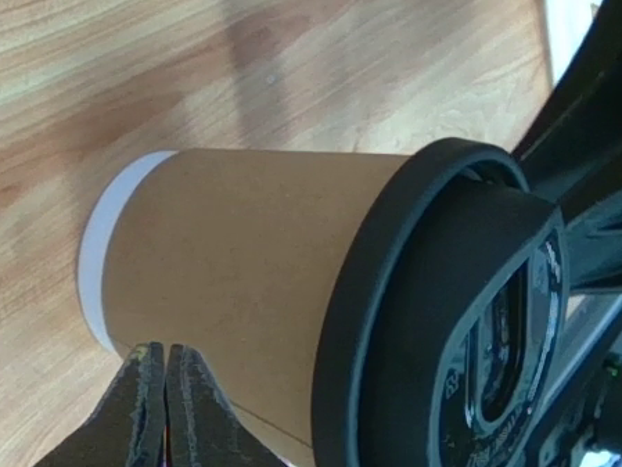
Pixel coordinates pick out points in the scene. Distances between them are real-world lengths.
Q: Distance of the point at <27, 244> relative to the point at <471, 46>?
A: Approximately 0.245 m.
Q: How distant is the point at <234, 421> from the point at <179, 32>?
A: Approximately 0.162 m.
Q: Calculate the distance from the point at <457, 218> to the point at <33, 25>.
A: Approximately 0.106 m.
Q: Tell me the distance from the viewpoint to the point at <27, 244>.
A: Approximately 0.217 m.
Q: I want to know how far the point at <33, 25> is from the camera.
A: Approximately 0.206 m.
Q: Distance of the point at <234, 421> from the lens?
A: Approximately 0.108 m.
